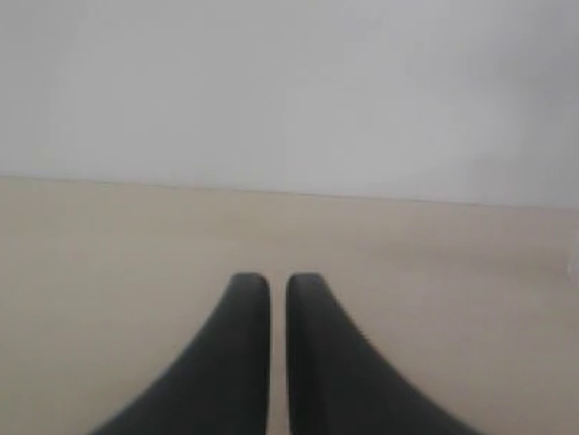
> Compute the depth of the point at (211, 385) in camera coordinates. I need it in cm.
Around 8.2 cm.
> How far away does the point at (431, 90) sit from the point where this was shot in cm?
Around 60.4 cm.
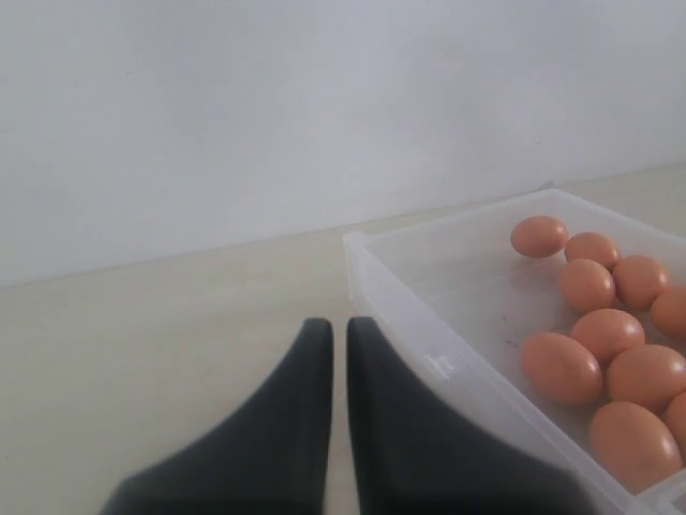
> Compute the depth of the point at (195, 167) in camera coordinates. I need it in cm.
Around 60.9 cm.
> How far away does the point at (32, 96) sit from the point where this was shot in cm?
Around 54.0 cm.
